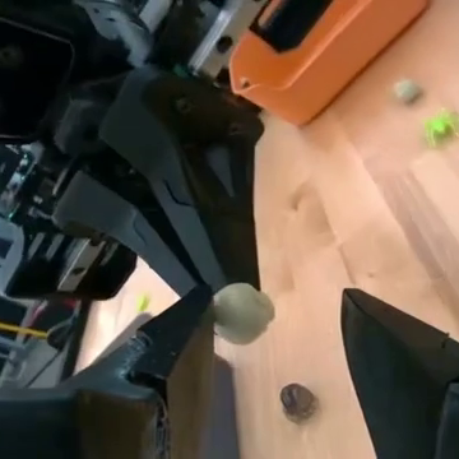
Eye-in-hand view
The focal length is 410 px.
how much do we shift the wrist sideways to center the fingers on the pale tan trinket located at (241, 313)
Around 1.1 centimetres to the left.
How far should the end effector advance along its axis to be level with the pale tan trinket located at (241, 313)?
0.7 centimetres more.
